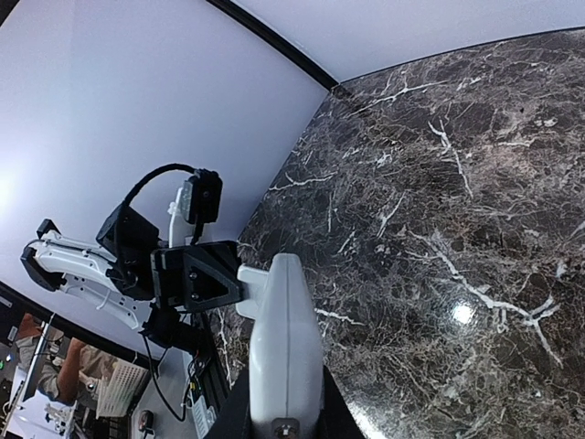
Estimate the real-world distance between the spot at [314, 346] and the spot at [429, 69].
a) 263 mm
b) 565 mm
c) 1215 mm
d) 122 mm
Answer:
b
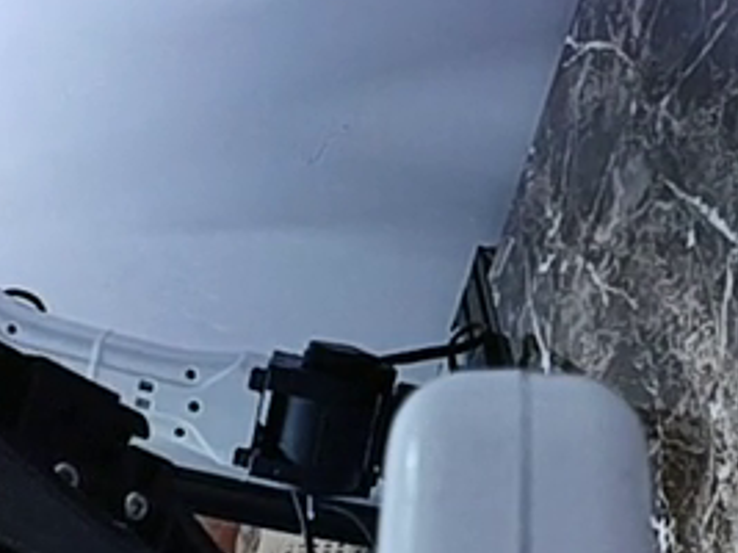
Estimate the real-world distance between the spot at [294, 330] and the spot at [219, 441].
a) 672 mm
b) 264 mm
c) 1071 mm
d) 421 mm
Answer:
b
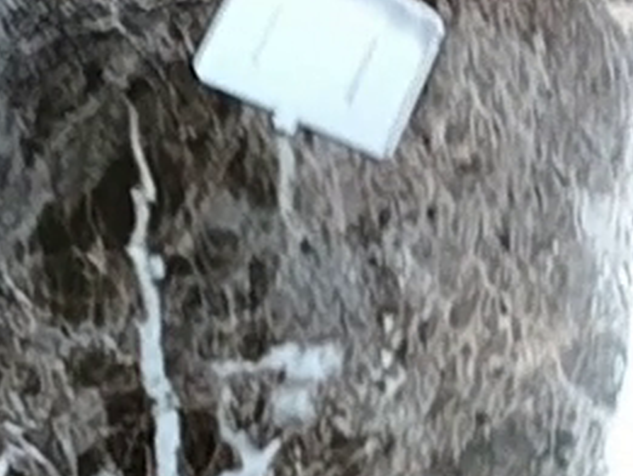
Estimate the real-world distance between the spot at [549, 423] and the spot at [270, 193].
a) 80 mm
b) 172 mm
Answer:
a
